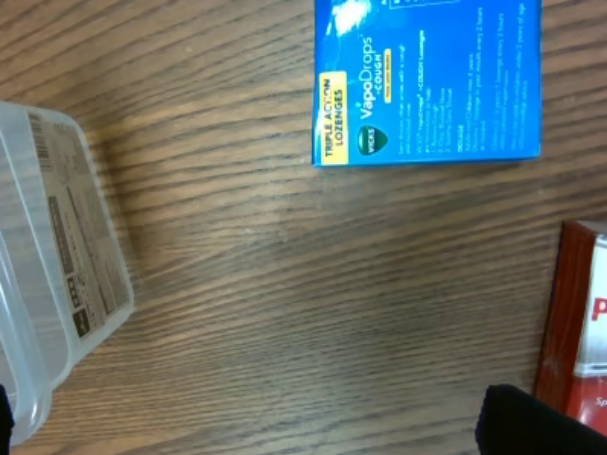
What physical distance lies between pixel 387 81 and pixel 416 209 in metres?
0.061

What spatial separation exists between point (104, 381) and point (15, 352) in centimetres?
12.5

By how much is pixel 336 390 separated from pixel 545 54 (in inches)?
6.67

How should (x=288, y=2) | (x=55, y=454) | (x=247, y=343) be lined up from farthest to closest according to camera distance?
(x=55, y=454), (x=247, y=343), (x=288, y=2)

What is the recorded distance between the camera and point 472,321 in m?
0.228

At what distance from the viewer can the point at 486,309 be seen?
0.743 feet

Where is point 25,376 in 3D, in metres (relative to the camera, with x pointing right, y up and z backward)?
(-0.086, -0.046, -0.141)

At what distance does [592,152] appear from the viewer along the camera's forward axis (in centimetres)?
21.2

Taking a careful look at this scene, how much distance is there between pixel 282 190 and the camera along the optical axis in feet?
0.749

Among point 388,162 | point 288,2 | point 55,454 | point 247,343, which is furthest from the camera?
point 55,454

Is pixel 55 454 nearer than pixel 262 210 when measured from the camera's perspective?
No

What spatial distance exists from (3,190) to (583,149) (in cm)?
21.7

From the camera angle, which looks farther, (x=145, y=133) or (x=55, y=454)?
(x=55, y=454)

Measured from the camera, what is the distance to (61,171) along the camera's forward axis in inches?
7.60

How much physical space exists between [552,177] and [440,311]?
2.82 inches

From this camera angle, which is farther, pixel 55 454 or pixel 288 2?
pixel 55 454

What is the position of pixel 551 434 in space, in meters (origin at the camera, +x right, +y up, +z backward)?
(0.036, -0.031, -0.078)

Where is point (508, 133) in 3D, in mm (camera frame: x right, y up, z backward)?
(71, 33, -185)

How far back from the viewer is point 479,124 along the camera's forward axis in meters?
0.186

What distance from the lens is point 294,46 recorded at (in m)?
0.218

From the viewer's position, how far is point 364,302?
0.232m

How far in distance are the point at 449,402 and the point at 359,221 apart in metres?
0.093

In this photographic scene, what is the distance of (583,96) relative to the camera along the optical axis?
20.9cm
